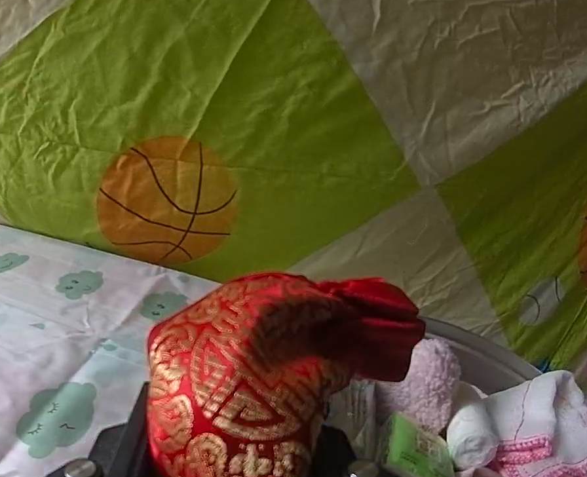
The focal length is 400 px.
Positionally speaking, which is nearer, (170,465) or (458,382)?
(170,465)

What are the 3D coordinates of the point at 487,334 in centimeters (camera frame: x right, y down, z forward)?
(24.7, 10.9, 45.0)

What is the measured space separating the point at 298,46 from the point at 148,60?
14.0 cm

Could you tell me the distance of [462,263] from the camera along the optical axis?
0.43 metres

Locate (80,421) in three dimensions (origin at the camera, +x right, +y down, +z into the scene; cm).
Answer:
(-12.4, 10.7, 19.3)

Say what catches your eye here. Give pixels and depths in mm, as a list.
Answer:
- white roll (472, 430): 215 mm

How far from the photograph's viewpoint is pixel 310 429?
0.258ft

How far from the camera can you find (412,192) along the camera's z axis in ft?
1.29

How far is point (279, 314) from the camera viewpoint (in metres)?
0.10

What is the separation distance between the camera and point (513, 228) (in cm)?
42.1

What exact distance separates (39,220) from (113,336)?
8.33 inches

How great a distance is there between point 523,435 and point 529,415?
2.7 cm

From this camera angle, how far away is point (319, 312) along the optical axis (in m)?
0.11

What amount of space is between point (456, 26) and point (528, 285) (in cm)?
30.2

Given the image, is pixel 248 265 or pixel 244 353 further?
pixel 248 265

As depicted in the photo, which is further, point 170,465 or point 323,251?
point 323,251

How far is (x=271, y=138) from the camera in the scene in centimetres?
36.6

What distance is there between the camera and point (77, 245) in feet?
1.36
